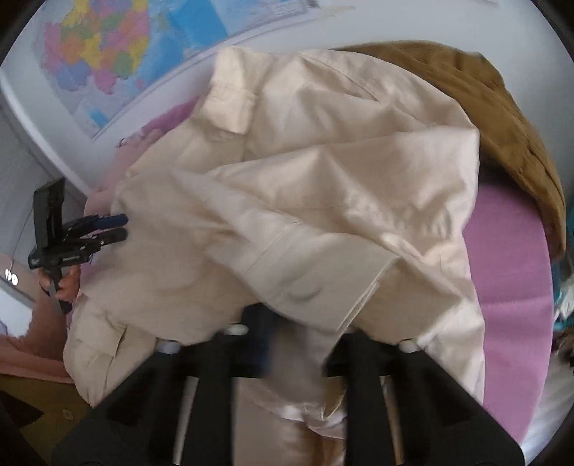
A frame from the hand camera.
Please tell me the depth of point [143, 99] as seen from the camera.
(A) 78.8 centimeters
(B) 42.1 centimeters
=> (B)
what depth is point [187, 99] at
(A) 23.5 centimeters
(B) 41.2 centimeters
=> (B)
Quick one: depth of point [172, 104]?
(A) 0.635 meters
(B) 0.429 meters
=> (B)
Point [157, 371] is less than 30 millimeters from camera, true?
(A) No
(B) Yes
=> (A)
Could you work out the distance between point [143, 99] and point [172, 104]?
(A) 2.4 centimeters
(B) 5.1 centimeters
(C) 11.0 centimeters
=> (C)
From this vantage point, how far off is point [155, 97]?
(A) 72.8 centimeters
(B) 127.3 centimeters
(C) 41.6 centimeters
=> (C)
